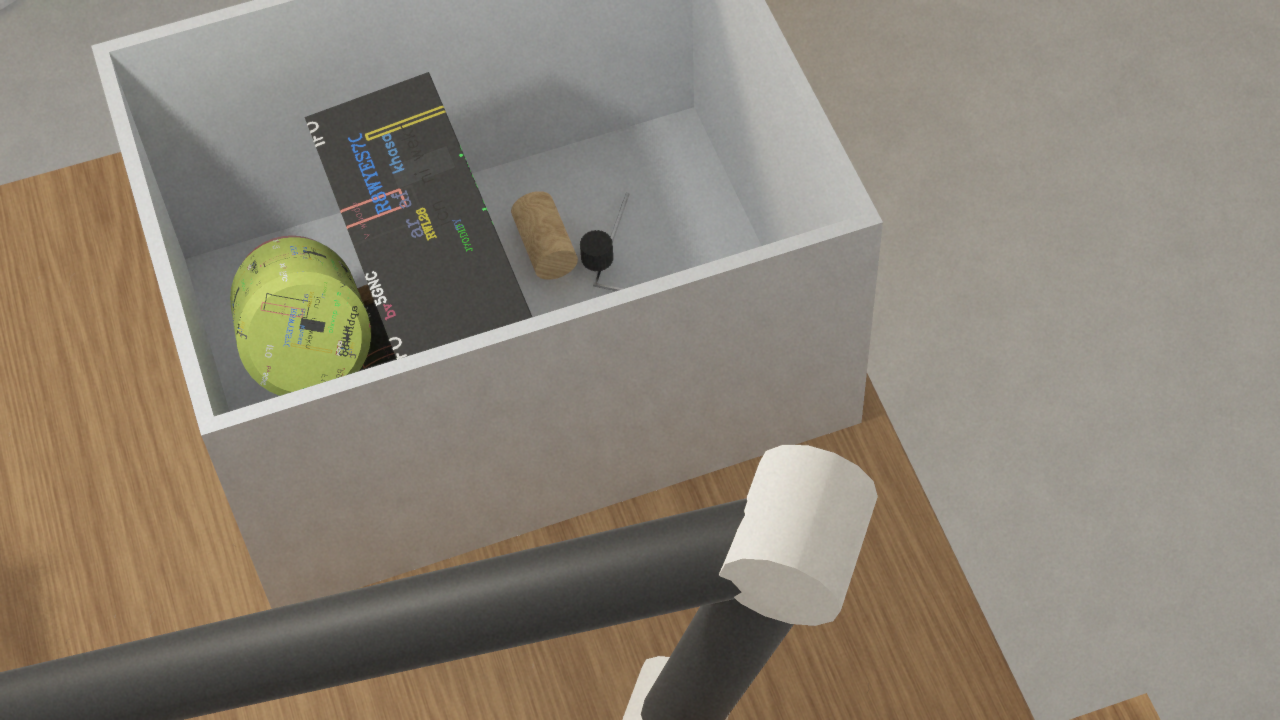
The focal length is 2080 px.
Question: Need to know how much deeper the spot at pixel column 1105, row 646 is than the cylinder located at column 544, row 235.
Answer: 0.60 meters.

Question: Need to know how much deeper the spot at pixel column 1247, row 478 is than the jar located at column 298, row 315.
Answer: 0.91 meters.

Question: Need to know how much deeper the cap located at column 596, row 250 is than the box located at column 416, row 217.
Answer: 0.19 meters.

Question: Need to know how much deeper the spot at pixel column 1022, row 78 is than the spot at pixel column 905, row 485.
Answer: 1.07 meters.

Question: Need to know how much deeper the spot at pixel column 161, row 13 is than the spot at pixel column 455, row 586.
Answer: 1.57 meters.

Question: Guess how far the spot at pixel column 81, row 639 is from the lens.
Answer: 1.31 meters.

